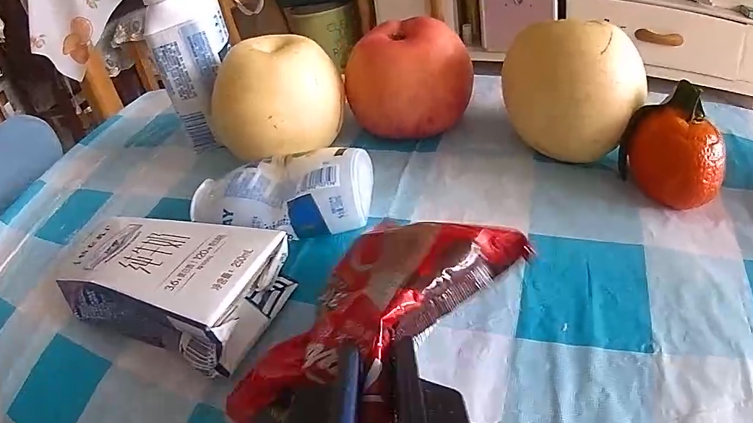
1. If the red apple and the shiny red wrapper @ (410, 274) were lined up directly in front of the lens without changing how far each is from it, which would stay fully visible, the red apple or the shiny red wrapper?
Options: the shiny red wrapper | the red apple
the shiny red wrapper
2. Moving straight at a fixed speed, which of the red apple or the shiny red wrapper would take the camera more seconds to touch?
Options: the red apple | the shiny red wrapper
the red apple
3. If the photo were read like a map with north at the top, which of the shiny red wrapper or the red apple would be further north?
Options: the red apple | the shiny red wrapper
the red apple
